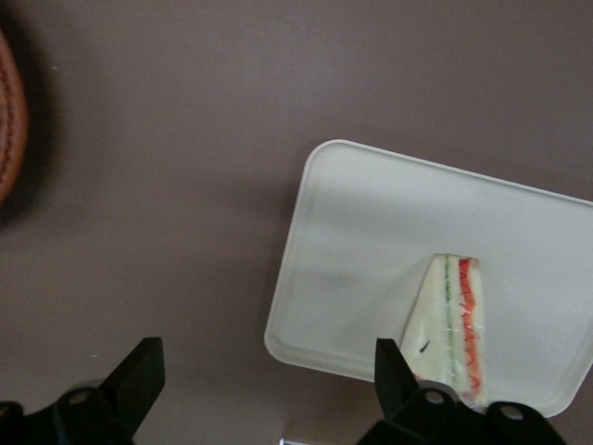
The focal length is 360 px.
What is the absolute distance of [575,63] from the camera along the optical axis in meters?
0.34

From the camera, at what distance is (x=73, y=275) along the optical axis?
418mm

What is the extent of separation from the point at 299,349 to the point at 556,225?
0.31 meters

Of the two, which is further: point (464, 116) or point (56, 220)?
point (56, 220)

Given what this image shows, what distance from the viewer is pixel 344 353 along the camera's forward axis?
43.2cm

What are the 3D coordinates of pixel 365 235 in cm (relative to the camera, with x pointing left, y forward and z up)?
(-7.2, 39.0, -0.9)

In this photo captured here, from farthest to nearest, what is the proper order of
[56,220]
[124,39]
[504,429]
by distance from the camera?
[56,220] → [124,39] → [504,429]

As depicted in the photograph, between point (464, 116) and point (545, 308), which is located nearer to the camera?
point (464, 116)

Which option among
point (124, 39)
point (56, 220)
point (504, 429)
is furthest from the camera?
point (56, 220)

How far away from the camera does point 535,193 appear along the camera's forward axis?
37.1cm

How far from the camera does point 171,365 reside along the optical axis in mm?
449

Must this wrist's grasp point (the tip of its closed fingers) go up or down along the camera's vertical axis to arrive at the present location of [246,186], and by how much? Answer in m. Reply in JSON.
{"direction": "up", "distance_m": 0.096}

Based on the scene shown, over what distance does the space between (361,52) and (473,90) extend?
0.378 ft

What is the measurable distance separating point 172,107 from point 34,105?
0.463 feet

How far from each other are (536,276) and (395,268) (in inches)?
6.11

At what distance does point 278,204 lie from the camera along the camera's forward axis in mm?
387

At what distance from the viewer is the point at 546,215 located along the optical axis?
376 mm

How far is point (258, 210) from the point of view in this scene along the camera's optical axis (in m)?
0.39

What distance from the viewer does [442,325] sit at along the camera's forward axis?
34.3 centimetres

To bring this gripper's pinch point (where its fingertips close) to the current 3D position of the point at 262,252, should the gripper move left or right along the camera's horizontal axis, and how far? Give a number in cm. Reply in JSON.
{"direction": "left", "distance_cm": 2.8}

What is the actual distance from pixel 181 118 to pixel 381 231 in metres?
0.24

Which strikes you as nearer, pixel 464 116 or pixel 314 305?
pixel 464 116

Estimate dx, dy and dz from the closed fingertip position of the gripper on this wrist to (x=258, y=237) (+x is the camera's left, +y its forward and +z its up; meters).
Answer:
(0.033, 0.234, 0.041)

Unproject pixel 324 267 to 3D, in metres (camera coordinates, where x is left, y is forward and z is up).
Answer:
(-0.029, 0.402, -0.045)

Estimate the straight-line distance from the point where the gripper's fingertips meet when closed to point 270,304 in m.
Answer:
0.26

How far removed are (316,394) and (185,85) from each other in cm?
38.9

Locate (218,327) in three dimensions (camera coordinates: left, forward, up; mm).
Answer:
(97, 431, -120)
